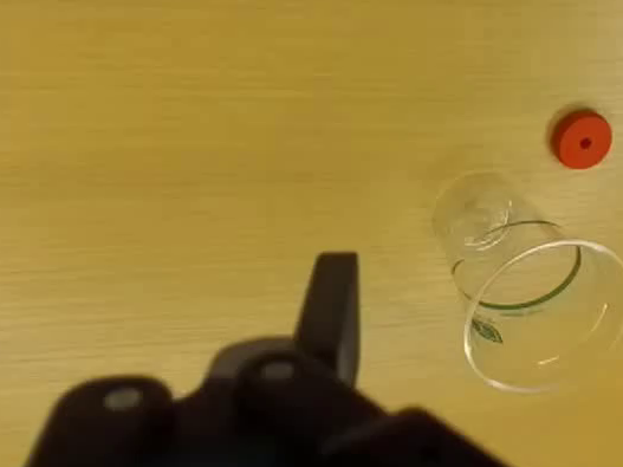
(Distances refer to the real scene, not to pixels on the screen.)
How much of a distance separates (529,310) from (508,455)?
12.9 centimetres

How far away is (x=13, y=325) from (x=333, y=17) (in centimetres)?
24.3

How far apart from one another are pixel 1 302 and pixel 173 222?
0.098 metres

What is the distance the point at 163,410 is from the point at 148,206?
380mm

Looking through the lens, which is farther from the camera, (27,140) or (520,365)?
(520,365)

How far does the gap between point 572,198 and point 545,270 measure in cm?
5.4

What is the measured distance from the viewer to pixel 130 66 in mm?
444

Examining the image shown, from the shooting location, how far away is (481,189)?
516 millimetres

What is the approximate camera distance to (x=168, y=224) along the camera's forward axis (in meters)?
0.491

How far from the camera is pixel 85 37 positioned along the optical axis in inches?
17.05

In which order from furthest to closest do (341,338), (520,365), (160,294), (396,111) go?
1. (520,365)
2. (160,294)
3. (396,111)
4. (341,338)

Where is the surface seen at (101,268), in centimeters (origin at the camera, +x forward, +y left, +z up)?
(49.7, 11.2, -1.8)

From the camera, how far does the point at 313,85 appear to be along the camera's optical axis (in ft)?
1.523

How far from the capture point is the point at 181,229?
1.619 ft

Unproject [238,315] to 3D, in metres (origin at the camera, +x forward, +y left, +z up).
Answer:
(0.528, 0.041, -0.047)

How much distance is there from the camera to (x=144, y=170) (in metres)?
0.473

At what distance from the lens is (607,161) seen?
0.520m

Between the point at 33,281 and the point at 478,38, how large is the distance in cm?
27.4

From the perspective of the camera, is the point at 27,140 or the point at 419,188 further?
the point at 419,188

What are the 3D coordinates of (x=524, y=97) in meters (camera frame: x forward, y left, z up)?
(0.489, -0.124, 0.079)

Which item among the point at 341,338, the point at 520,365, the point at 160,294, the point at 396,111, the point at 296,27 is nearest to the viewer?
the point at 341,338

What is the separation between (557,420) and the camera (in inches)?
24.68

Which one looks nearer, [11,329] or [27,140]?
[27,140]
